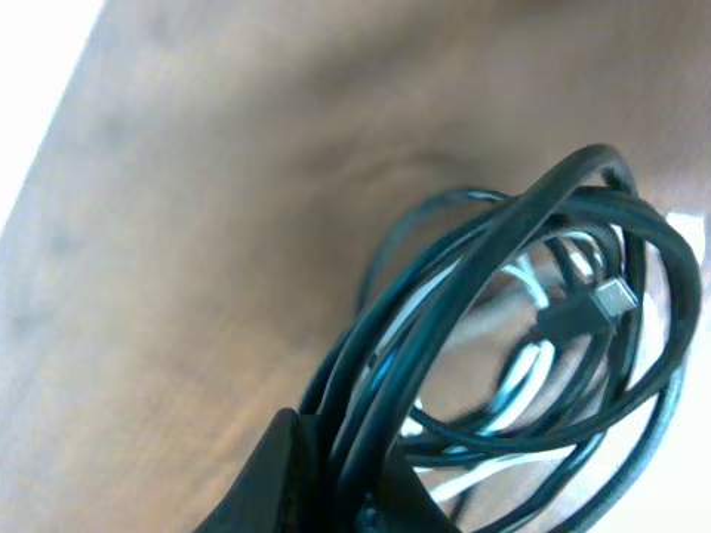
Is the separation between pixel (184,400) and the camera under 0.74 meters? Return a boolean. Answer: true
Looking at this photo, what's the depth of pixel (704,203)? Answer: 0.232 meters
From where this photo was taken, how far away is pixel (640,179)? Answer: 0.243 meters
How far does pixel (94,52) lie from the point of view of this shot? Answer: 0.416 meters
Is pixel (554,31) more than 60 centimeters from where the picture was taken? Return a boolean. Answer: false
